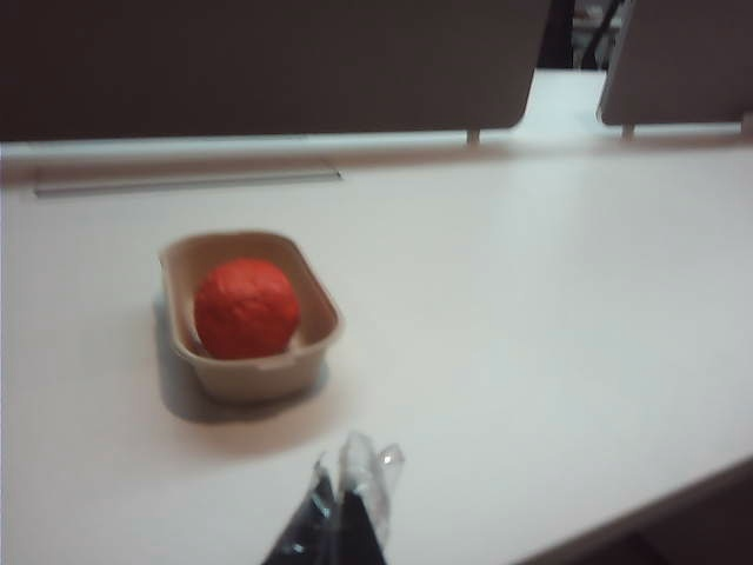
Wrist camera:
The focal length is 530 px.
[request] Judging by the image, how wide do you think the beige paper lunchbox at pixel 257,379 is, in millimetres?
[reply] 113 mm
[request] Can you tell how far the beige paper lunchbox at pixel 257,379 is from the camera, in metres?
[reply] 0.343 m
